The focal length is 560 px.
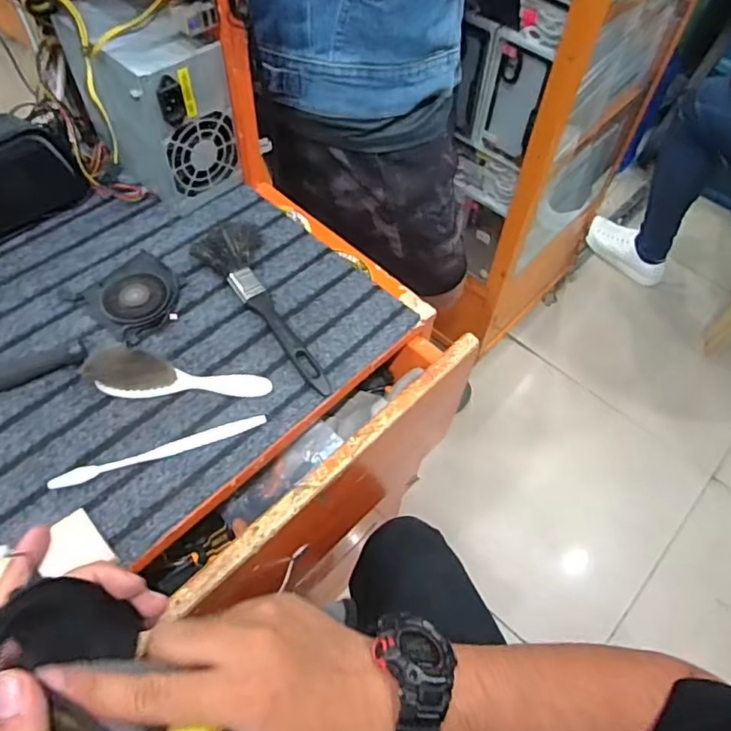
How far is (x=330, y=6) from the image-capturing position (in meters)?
0.573

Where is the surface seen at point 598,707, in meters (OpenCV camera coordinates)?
(0.142, 0.208, 0.330)

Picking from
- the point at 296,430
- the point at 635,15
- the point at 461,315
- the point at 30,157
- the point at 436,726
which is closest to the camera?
the point at 436,726

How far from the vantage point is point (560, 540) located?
3.877 ft

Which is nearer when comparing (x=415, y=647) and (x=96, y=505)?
(x=415, y=647)

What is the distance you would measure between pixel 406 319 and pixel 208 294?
19.3cm

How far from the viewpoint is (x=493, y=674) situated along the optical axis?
1.063 ft

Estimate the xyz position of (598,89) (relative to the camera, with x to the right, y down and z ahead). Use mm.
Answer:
(390, -461, 948)

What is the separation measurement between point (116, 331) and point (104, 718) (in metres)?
0.351

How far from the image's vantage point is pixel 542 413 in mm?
1398

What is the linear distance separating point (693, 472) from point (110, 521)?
4.301 ft

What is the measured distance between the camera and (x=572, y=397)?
141.8 centimetres

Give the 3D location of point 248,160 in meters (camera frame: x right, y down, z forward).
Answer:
(-0.126, -0.221, 0.623)

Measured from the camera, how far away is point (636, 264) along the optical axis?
1.656 metres

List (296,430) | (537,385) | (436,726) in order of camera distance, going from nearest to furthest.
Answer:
1. (436,726)
2. (296,430)
3. (537,385)

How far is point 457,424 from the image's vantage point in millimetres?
1360

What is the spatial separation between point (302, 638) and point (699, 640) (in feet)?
3.755

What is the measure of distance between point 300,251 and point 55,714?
17.70 inches

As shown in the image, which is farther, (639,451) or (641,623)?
(639,451)

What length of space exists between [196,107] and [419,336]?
301 mm

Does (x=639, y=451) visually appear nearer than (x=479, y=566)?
No

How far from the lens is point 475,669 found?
12.76 inches

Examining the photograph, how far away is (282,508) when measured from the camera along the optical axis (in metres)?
0.441
